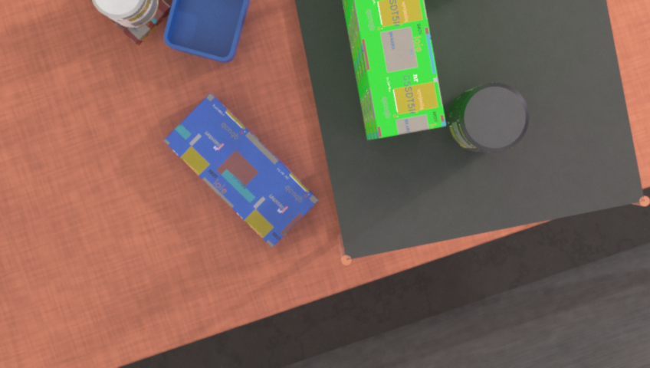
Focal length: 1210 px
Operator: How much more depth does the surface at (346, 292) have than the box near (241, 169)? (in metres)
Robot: ~0.68 m.
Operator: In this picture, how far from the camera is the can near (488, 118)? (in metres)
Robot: ~1.14 m.
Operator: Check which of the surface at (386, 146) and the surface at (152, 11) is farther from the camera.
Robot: The surface at (152, 11).
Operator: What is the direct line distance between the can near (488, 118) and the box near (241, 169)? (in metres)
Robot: ~0.49 m.
